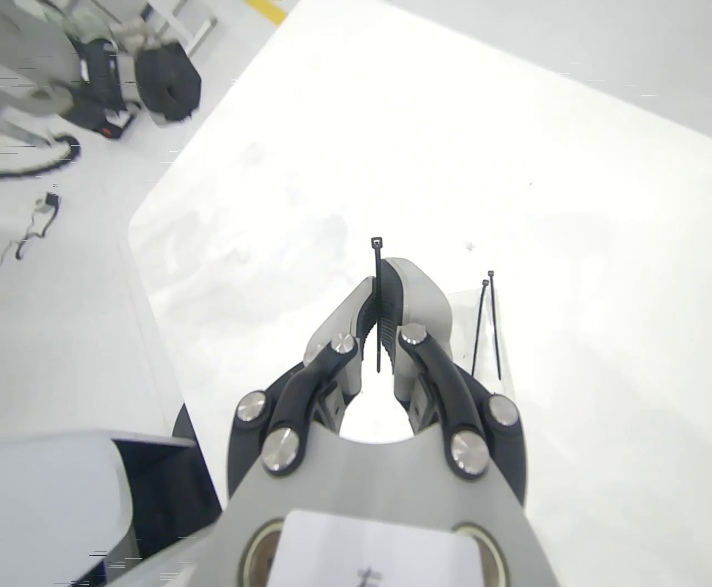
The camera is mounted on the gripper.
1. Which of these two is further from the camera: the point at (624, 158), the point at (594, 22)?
The point at (594, 22)
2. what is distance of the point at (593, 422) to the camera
0.187 m
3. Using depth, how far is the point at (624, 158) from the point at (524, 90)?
0.117 m
